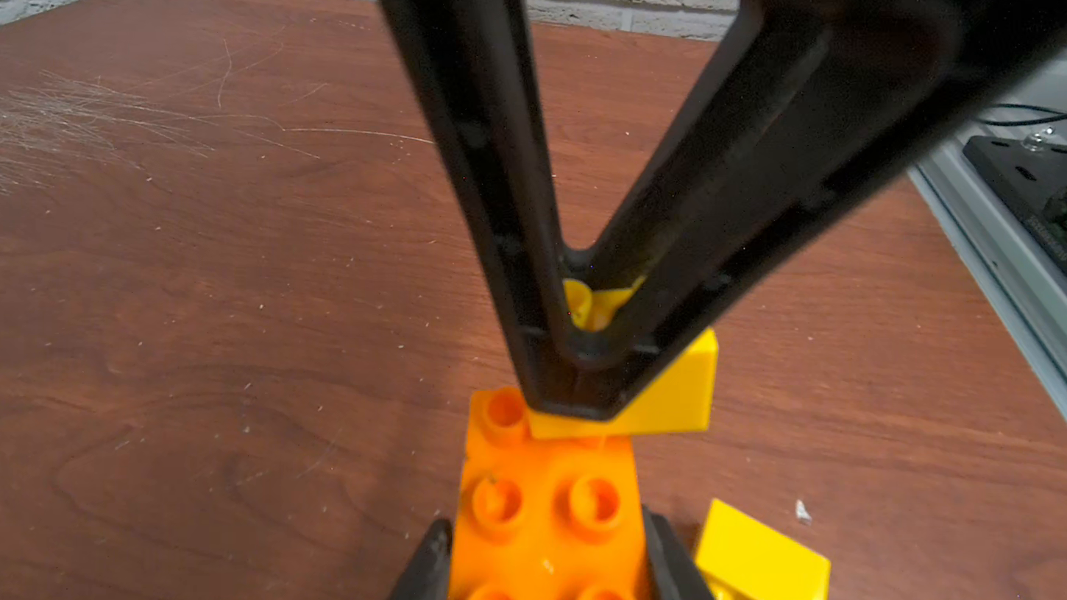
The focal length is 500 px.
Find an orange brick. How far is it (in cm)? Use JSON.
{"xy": [550, 582], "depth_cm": 8.2}
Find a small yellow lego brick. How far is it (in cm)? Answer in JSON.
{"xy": [765, 576], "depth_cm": 12.4}
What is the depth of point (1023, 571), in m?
0.14
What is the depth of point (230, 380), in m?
0.17
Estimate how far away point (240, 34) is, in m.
0.42
